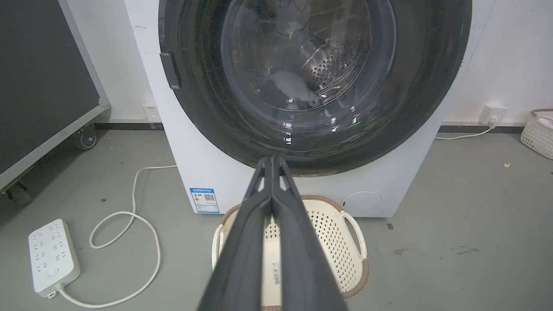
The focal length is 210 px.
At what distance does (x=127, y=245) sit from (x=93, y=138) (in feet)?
2.345

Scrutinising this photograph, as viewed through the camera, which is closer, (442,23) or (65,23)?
(442,23)

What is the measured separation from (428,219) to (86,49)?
152.4 centimetres

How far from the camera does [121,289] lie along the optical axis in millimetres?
510

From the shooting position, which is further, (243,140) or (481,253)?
(481,253)

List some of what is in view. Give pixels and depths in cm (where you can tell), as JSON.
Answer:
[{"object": "glass", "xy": [302, 65]}, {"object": "wheeled black case", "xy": [43, 86], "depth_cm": 73.4}]

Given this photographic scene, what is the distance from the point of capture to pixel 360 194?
57.6 cm

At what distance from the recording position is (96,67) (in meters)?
0.956

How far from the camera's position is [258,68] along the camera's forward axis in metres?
0.426

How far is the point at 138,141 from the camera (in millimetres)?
1056

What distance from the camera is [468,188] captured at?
0.761 m

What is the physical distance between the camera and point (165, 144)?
1020mm

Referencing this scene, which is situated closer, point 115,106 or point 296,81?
point 296,81

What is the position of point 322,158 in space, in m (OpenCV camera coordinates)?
(0.100, 0.017, 0.454)

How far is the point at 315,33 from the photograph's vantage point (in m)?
0.392

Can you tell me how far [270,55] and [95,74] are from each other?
1.015 meters

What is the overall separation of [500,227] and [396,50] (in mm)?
701

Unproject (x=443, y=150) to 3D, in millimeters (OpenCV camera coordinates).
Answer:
(772, 0, 945)
